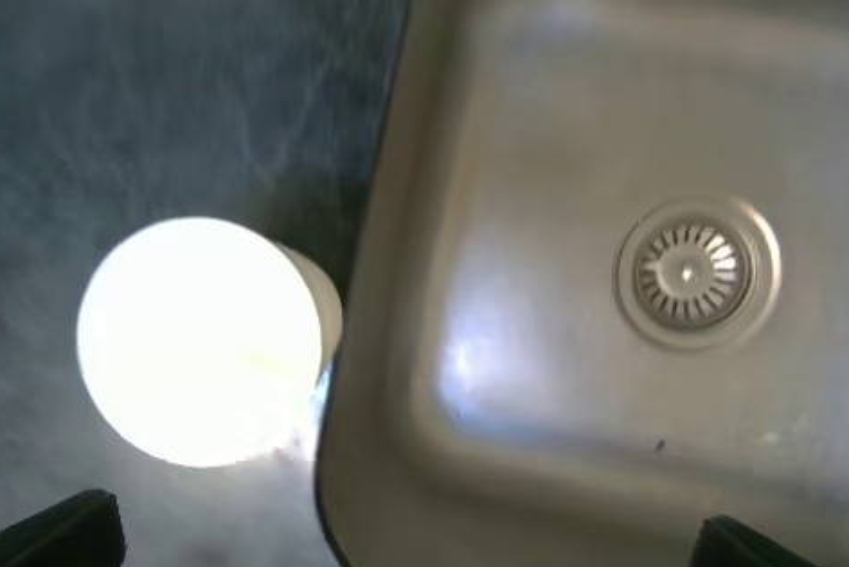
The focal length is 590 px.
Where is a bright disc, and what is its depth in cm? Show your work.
Position in the image: (202, 342)
Edges: (158, 458), (245, 230)
Size in the image = sqrt((245 - 158)**2 + (458 - 230)**2) = 244 px
True size ~ 7.1 cm
Depth = focal length * true size / size in the image = 590 * 7.1 / 244 = 17.2 cm
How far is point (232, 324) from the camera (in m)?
0.165
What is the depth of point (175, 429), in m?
0.169
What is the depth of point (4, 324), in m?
0.264
